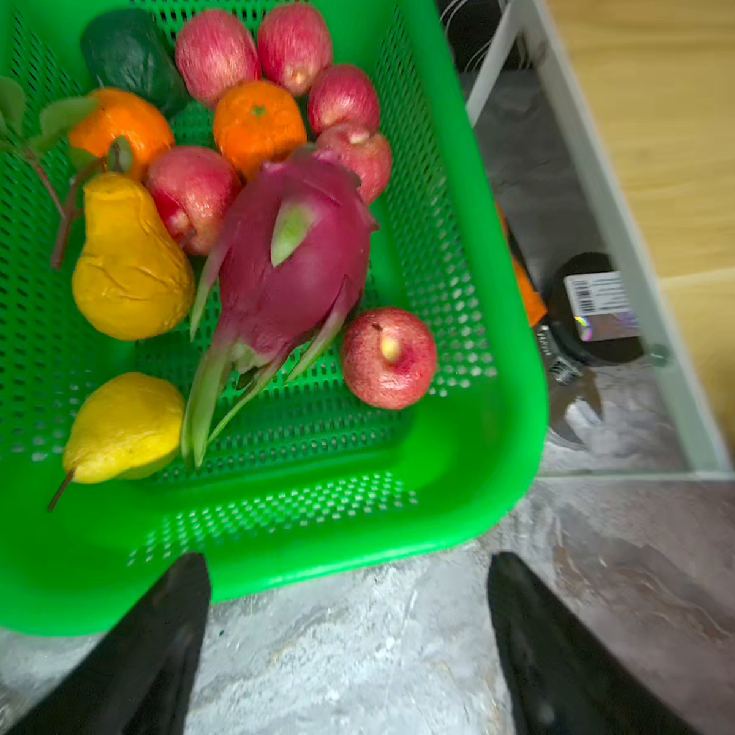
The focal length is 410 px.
For the longest reach from an image edge to the fruit basket seen at 16,373, should the arm enter from the right or left edge?
right
To shift a digital zoom from framing the yellow pear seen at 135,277 to framing the pink dragon fruit seen at 290,258, which horizontal direction must the view pan in the image, left or right?
right
In an unaltered print of this photo, which half, right or left, should you tell a friend to check for the yellow pear?
left
